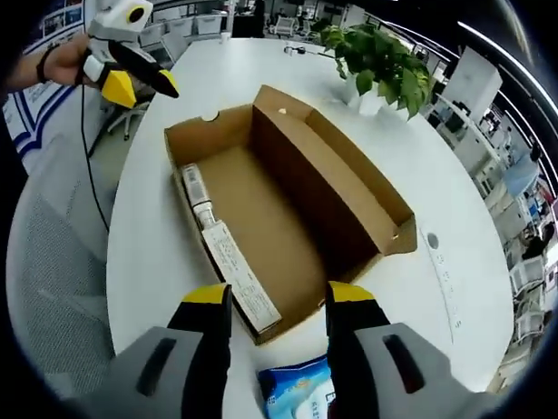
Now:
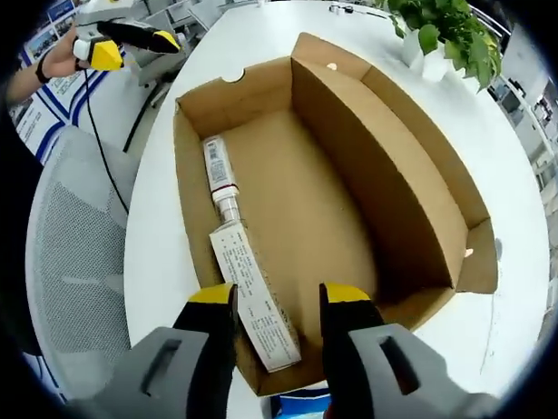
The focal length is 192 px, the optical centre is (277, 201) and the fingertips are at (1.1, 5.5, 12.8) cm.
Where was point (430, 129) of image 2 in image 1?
[358, 157]
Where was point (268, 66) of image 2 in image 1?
[236, 111]
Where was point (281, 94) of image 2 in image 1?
[243, 132]
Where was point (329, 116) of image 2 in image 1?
[280, 151]
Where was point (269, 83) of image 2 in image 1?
[235, 123]
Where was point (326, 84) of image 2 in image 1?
[277, 126]
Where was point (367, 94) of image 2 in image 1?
[308, 132]
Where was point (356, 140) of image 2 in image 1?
[298, 168]
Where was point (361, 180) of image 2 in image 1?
[304, 195]
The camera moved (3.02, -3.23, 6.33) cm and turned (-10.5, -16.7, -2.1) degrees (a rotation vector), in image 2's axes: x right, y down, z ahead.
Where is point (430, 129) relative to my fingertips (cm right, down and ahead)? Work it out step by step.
Same point in image 1: (358, 157)
Lens distortion: too large to triangulate
Estimated depth ≈ 18.1 cm
Right of the camera ≈ 20.4 cm
Down from the camera ≈ -9.6 cm
Offset = (right, down, depth) − fingertips = (20.4, -9.6, 18.1) − (1.1, 5.5, 12.8) = (19.3, -15.1, 5.3) cm
Between the fingers? no
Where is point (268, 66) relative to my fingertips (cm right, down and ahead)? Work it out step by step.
Same point in image 1: (236, 111)
Lens distortion: too large to triangulate
Estimated depth ≈ 18.6 cm
Right of the camera ≈ -1.1 cm
Down from the camera ≈ -15.9 cm
Offset = (right, down, depth) − fingertips = (-1.1, -15.9, 18.6) − (1.1, 5.5, 12.8) = (-2.2, -21.4, 5.8) cm
Between the fingers? no
